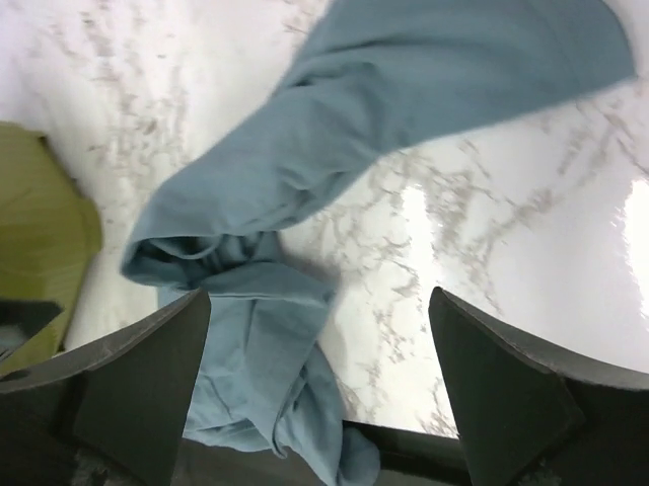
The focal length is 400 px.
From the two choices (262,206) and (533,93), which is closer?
(533,93)

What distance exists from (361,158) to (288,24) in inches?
4.96

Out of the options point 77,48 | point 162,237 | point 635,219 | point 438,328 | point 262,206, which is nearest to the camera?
point 438,328

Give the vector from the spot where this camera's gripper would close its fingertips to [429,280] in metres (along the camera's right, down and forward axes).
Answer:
(0.076, 0.005, 0.125)

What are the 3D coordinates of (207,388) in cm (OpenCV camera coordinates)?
(-11.2, 14.1, 38.6)

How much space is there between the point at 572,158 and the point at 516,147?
0.096 ft

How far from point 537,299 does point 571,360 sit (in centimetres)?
17.4

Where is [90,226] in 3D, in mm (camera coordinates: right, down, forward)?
(-288, -22, 489)

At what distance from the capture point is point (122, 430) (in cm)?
8.6

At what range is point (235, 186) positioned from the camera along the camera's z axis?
0.916 feet

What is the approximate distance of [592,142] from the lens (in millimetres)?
209

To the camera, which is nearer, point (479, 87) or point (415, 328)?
point (479, 87)

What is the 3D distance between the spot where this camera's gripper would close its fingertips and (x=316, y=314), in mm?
173

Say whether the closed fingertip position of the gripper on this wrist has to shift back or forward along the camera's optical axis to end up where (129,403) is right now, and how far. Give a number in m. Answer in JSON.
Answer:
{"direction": "back", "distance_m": 0.060}

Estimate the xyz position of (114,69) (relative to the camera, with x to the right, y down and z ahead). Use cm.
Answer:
(-22.9, -19.2, 43.1)

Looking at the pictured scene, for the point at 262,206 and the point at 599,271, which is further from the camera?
the point at 262,206

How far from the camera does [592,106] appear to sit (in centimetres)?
20.6

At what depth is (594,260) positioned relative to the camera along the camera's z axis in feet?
0.715

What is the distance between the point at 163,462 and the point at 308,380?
0.772 ft

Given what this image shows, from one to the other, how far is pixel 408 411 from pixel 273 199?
18.9cm

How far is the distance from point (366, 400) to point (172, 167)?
0.956 ft

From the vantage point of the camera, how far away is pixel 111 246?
1.636 ft

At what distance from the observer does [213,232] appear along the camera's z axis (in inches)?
11.66

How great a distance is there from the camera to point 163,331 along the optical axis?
0.353 feet

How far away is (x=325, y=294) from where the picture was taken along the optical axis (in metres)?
0.307

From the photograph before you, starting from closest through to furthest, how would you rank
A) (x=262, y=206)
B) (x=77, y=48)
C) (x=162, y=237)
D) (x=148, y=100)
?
1. (x=262, y=206)
2. (x=162, y=237)
3. (x=148, y=100)
4. (x=77, y=48)

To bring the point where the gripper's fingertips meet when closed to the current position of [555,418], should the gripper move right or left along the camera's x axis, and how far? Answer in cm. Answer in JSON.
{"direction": "right", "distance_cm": 4.4}
